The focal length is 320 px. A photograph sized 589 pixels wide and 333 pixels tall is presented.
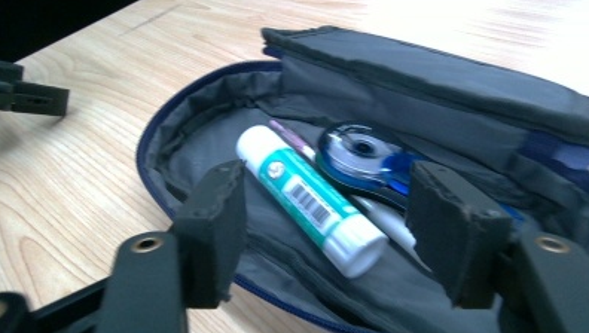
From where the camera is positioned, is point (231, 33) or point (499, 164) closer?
point (499, 164)

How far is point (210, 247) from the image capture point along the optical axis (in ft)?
0.226

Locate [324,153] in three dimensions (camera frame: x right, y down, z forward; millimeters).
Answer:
(16, -7, 171)

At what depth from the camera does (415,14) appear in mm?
309

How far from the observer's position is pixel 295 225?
6.55 inches

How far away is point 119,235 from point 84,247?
0.83 inches

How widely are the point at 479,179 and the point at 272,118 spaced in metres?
0.133

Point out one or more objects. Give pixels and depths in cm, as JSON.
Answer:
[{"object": "white glue stick", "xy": [307, 196], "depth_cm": 15.1}, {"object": "blue correction tape", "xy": [362, 158], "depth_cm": 16.7}, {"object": "thin purple pen", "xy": [292, 141], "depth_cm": 19.0}]

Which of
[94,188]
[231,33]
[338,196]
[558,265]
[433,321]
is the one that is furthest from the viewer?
[231,33]

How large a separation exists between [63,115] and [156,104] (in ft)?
0.274

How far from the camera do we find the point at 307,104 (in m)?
0.226

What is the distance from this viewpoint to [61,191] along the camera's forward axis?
22.4cm

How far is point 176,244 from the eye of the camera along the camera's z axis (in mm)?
67

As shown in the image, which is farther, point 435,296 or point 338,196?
point 338,196

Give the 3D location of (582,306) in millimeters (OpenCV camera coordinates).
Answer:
(46, 22, 50)

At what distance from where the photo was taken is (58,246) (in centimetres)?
19.5

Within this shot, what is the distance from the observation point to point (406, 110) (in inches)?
6.96
